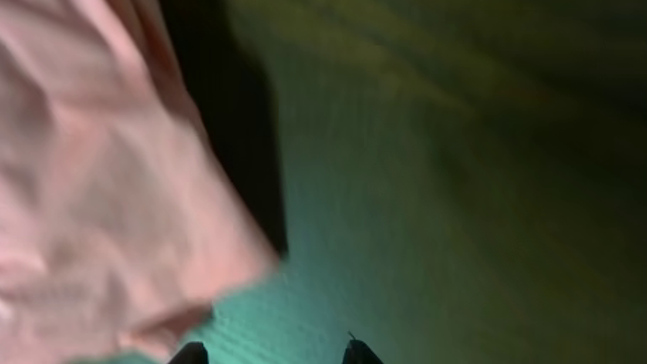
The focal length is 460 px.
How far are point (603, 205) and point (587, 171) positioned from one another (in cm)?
1.4

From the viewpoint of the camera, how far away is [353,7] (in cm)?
20.6

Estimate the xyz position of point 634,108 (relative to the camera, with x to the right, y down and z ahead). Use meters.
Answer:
(0.117, -0.027, 0.188)

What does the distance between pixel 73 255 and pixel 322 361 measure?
4.65 inches

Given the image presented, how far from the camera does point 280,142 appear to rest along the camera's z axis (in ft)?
0.693

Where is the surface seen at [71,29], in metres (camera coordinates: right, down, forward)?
(-0.094, -0.057, 0.167)

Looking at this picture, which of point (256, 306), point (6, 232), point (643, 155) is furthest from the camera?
point (256, 306)

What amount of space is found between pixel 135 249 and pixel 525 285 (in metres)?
0.161

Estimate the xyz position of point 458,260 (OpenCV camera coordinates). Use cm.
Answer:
(5.6, 3.3, 19.8)

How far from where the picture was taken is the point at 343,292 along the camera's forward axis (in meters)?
0.206

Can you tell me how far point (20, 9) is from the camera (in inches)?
6.43

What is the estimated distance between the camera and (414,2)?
7.93 inches

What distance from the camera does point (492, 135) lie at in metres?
0.196

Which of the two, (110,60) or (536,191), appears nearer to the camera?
(110,60)

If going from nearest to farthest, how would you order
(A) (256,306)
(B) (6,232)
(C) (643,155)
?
(B) (6,232), (C) (643,155), (A) (256,306)

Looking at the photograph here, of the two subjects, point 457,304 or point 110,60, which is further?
point 457,304

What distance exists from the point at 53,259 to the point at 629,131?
0.756 feet

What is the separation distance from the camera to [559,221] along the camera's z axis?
192 millimetres

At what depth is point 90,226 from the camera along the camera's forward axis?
0.177 metres

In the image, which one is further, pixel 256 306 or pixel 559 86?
pixel 256 306

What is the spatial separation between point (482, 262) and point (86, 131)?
0.552 feet

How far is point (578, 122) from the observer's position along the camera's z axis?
0.627ft

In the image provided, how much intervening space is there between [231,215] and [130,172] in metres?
0.044
